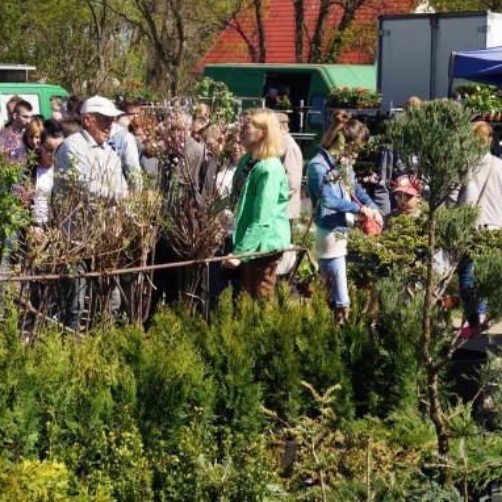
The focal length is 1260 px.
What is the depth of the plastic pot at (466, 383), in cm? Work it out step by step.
Edges: (480, 350), (474, 412)
Real span ≈ 33.4 cm
Span in the image = √((480 − 474)² + (412 − 350)²) = 62 px
Distance = focal length × real span / span in the image = 1260 × 33.4 / 62 = 678.8 cm
